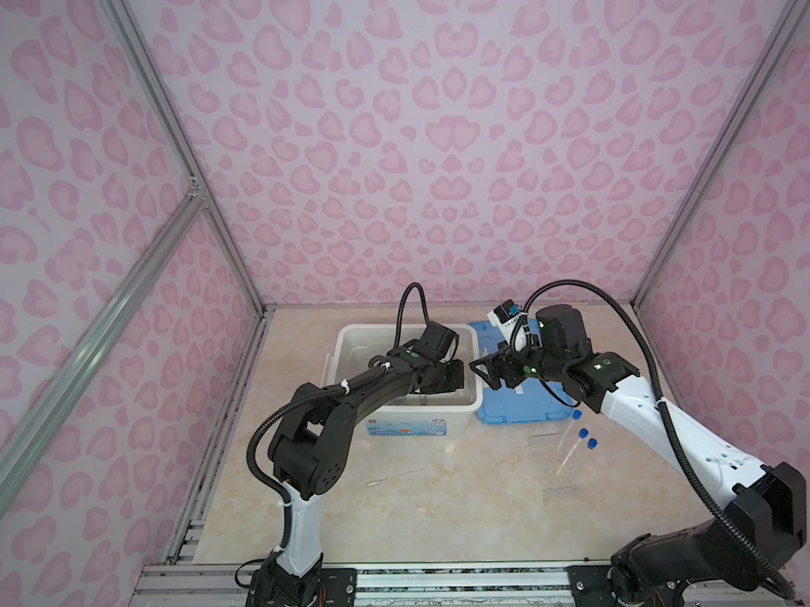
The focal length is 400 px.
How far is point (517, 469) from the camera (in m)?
0.903
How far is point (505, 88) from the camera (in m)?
0.822
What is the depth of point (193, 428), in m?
0.944
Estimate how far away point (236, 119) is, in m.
0.859
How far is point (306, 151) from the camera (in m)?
0.911
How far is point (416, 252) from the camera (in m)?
1.126
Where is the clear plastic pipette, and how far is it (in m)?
(373, 483), 0.880 m
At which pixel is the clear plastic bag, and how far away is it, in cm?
(554, 488), 84.3 cm
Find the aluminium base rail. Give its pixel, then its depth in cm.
(192, 594), 76.1 cm
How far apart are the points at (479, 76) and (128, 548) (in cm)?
114.3
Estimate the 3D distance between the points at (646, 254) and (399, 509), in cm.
95.8
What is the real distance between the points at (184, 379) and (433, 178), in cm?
75.6
